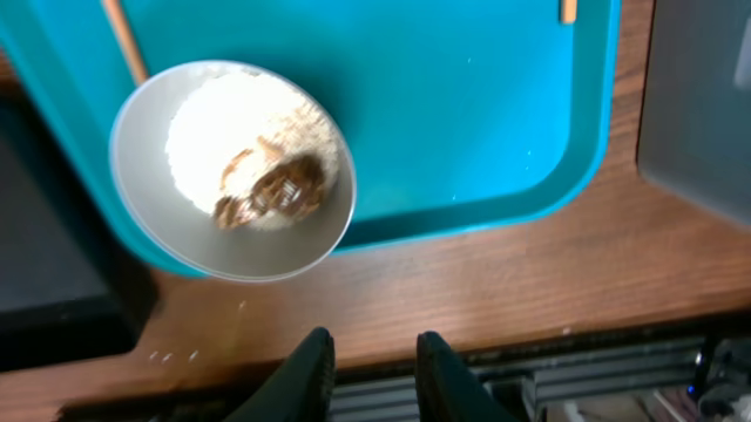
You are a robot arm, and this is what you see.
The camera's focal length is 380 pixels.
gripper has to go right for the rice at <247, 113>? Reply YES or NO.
NO.
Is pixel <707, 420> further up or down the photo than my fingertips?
Down.
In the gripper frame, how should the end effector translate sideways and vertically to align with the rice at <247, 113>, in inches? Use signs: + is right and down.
-2.7, -1.2
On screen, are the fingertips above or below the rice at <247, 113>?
Below.
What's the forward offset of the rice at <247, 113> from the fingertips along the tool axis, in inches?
5.3
